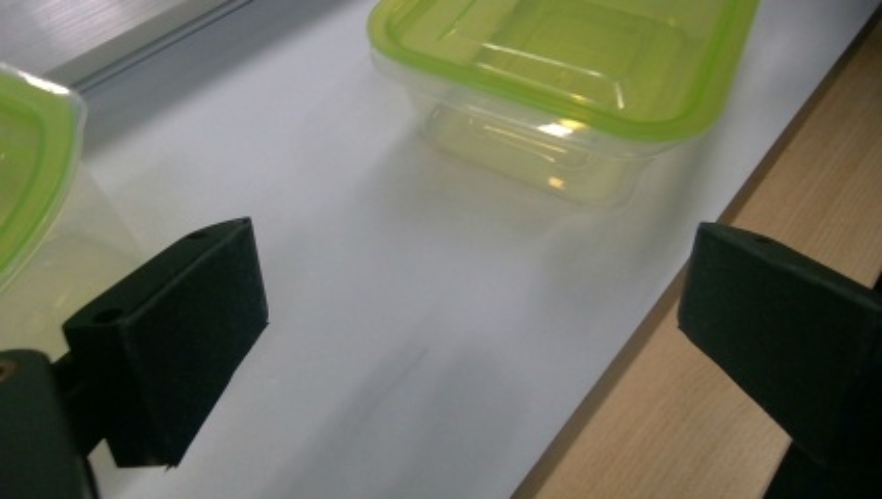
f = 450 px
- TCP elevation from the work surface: 0.05 m
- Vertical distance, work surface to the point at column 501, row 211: 0.00 m
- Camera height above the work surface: 0.14 m
